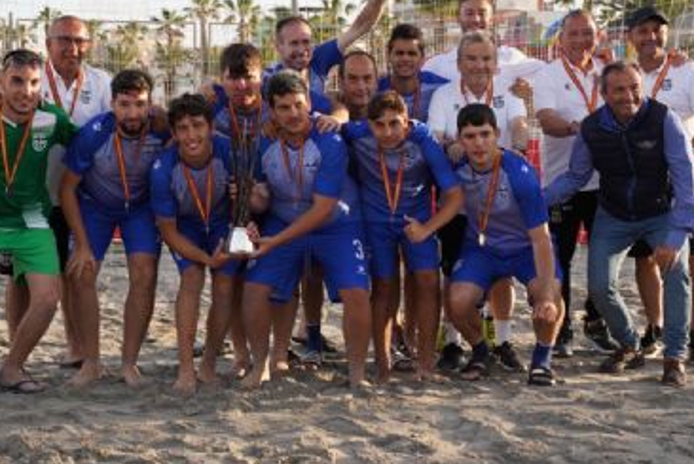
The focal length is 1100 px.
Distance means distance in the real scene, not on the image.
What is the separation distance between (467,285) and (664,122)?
1281 millimetres

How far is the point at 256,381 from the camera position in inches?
212

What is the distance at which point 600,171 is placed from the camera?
5754 millimetres

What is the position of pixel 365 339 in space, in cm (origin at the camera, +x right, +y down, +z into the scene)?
(9, 53, 546)

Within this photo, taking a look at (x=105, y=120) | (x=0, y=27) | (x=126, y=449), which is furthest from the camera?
(x=0, y=27)

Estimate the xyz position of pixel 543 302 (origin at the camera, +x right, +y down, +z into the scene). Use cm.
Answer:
(95, 34, 545)

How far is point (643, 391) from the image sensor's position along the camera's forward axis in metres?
5.41

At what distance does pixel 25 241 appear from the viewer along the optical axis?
5.30m

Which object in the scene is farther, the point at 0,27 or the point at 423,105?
the point at 0,27

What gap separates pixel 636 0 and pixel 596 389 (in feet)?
16.9

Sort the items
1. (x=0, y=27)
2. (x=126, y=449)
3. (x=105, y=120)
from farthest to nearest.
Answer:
(x=0, y=27)
(x=105, y=120)
(x=126, y=449)

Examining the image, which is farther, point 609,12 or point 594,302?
point 609,12

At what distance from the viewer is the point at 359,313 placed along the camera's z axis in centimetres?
542

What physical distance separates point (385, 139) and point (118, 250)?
5.52m

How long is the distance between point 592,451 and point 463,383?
133 centimetres

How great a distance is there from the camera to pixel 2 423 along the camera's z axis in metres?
4.63

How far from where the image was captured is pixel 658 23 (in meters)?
6.14

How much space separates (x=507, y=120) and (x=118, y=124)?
6.72 feet

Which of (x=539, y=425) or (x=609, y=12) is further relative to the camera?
(x=609, y=12)

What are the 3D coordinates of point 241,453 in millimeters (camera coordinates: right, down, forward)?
(-405, 851, 4241)

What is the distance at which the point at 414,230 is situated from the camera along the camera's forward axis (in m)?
5.42

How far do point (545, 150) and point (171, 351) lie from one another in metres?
2.47

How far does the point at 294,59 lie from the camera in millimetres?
5942
